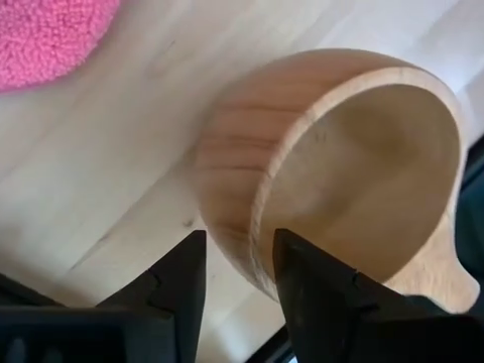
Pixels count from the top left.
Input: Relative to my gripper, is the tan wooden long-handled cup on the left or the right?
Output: right
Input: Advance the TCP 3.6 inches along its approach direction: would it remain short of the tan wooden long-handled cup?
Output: no
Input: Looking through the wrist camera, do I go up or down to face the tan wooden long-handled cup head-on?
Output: up
